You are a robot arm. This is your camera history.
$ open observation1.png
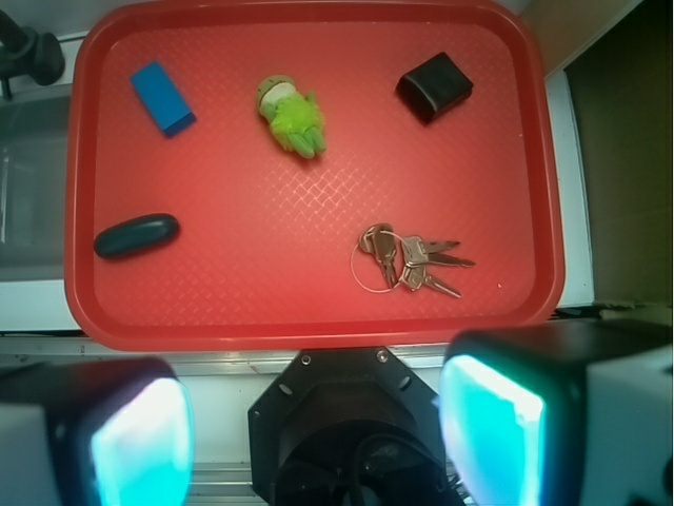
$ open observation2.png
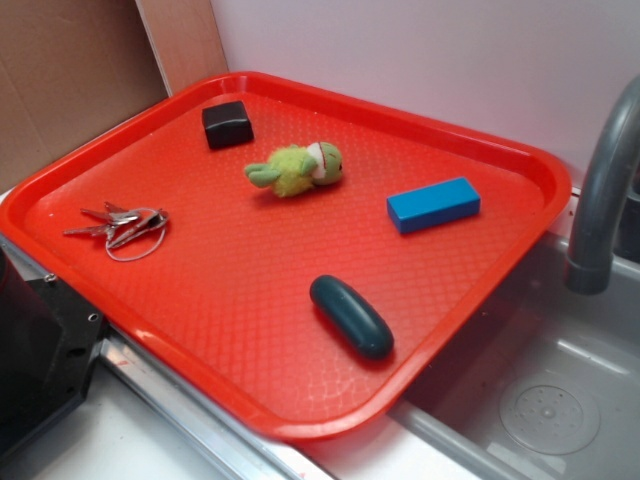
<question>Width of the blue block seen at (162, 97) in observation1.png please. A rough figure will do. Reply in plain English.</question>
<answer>Somewhere near 3 cm.</answer>
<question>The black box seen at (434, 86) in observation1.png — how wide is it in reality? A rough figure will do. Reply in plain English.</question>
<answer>Around 5 cm across.</answer>
